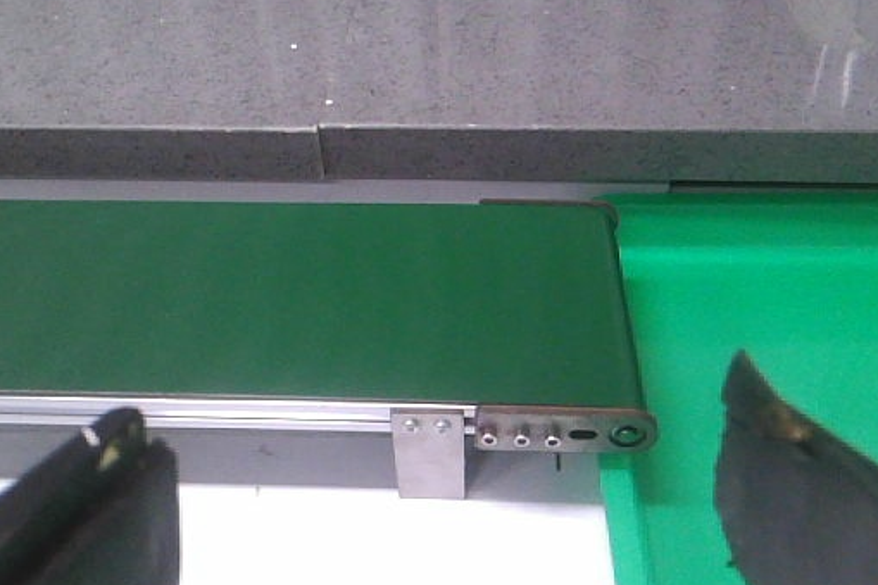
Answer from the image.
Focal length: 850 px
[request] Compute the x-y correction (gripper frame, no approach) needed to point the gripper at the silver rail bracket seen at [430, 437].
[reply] 1 mm left, then 159 mm down.
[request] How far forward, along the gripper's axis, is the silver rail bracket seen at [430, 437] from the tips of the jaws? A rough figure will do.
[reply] Approx. 239 mm.
